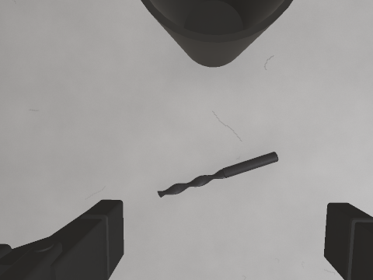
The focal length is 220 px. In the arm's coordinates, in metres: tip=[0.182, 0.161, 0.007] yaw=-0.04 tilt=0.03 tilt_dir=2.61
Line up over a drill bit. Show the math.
Drill bit: pixel (223, 173)
Where the gripper would land: (217, 180)
Gap right in the picture ≈ 0.004 m
Gap up in the picture ≈ 0.007 m
Picture right, in the arm's axes = (cos(yaw), sin(yaw)) = (cos(-0.04), sin(-0.04)) = (0.999, -0.040)
Picture up, in the arm's axes = (-sin(yaw), cos(yaw)) = (0.040, 0.999)
Move = gap right · picture right + gap up · picture up = 0.004 · (0.999, -0.040) + 0.007 · (0.040, 0.999) = (0.004, 0.007) m
New position = tip + move = (0.182, 0.161) + (0.004, 0.007) = (0.186, 0.168) m
Distance to move = √(0.004² + 0.007²) = 0.008 m
Lined up to begin with (within 0.02 m)? 0.008 < 0.02, so yes
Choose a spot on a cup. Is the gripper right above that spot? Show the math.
Cup: pixel (215, 23)
Where the gripper would land: (217, 180)
Gap right in the picture ≈ -0.004 m
Gap up in the picture ≈ 0.123 m
Picture right, in the arm's axes = (cos(yaw), sin(yaw)) = (cos(-0.04), sin(-0.04)) = (0.999, -0.040)
Picture up, in the arm's axes = (-sin(yaw), cos(yaw)) = (0.040, 0.999)
Move = gap right · picture right + gap up · picture up = -0.004 · (0.999, -0.040) + 0.123 · (0.040, 0.999) = (0.001, 0.123) m
New position = tip + move = (0.182, 0.161) + (0.001, 0.123) = (0.183, 0.284) m
Distance to move = √(0.001² + 0.123²) = 0.123 m
Lined up (within 0.02 m)? 0.123 ≥ 0.02, so no
